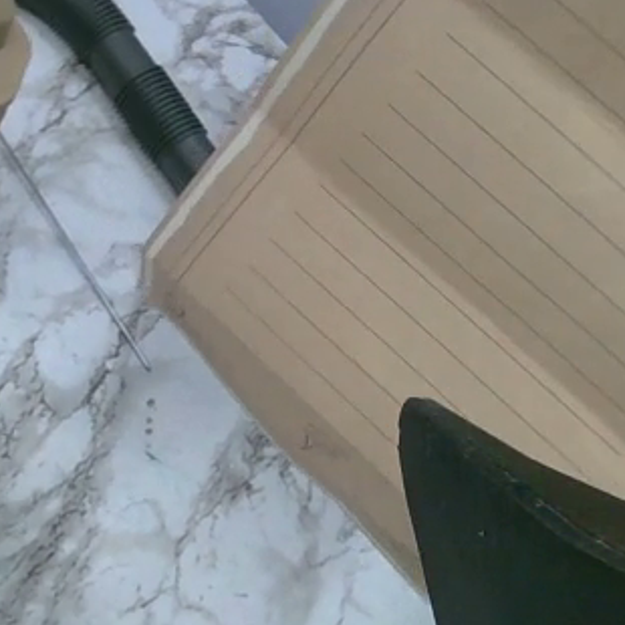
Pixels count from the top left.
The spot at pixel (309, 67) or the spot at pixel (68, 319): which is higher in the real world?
The spot at pixel (309, 67)

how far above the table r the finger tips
Roughly 32.3 cm

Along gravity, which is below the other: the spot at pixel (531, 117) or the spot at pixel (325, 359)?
The spot at pixel (325, 359)

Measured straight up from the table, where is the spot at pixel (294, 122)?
Roughly 29.9 cm

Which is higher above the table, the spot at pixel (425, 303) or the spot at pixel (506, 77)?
The spot at pixel (506, 77)

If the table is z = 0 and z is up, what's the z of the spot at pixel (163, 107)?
Roughly 4.0 cm

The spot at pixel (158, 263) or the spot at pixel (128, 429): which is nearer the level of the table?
The spot at pixel (128, 429)

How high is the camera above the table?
Roughly 45.2 cm

